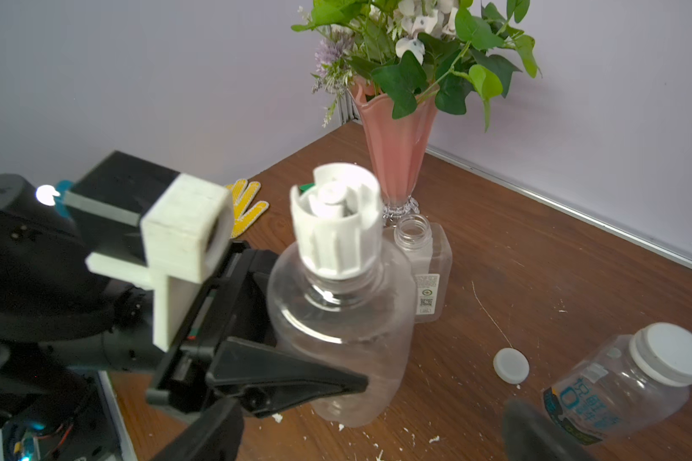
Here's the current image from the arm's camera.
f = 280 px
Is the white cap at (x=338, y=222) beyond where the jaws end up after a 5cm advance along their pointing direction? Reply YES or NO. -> NO.
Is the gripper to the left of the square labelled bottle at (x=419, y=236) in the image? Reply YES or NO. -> YES.
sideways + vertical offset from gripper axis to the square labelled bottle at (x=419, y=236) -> You'd move 7cm right and 4cm down.
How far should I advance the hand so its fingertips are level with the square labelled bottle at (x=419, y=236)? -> Roughly 24cm ahead of the tips.
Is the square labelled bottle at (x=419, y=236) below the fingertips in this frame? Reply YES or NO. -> NO.
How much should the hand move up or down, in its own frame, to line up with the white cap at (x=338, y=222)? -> Shift 6cm up.
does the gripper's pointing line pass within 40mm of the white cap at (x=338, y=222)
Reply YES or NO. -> NO.
